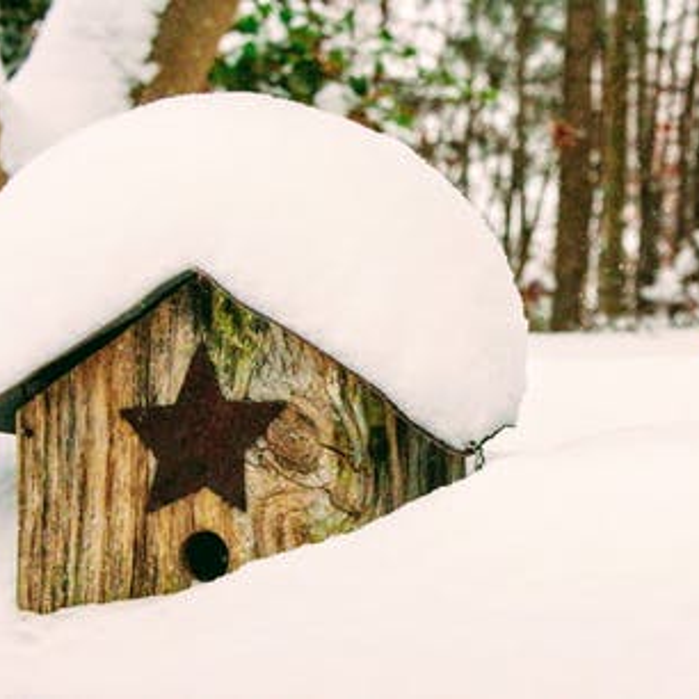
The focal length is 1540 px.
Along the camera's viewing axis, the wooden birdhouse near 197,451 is 91 centimeters out.
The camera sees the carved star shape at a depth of 91 centimeters.
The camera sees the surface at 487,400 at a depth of 92 centimeters.
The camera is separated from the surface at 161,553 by 91 centimeters.
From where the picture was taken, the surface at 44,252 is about 89 centimeters away.
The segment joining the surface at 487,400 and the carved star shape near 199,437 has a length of 17 centimeters.
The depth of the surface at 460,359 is 91 centimeters.
